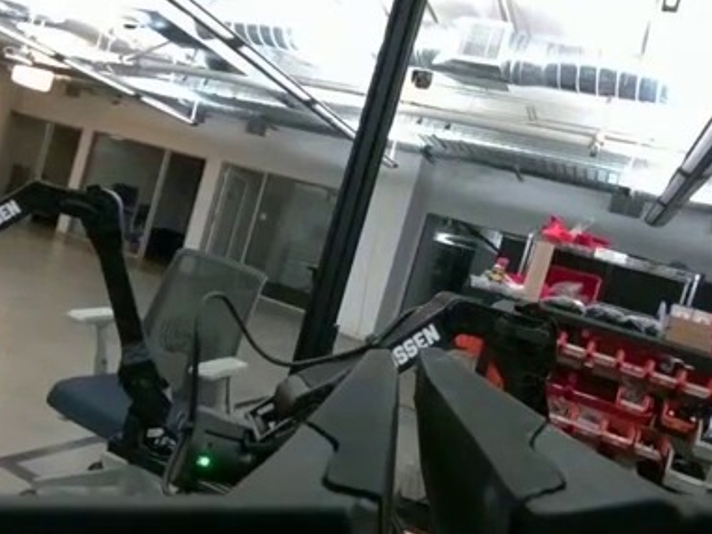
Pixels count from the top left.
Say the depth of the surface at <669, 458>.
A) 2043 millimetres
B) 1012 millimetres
A
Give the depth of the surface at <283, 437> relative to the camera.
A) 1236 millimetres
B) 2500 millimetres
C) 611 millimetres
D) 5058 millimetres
C
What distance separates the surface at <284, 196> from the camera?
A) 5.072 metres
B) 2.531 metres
A
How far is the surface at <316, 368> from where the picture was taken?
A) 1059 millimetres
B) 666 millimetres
B
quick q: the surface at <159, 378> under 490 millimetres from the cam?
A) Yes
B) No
B
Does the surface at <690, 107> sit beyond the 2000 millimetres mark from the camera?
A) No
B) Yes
B
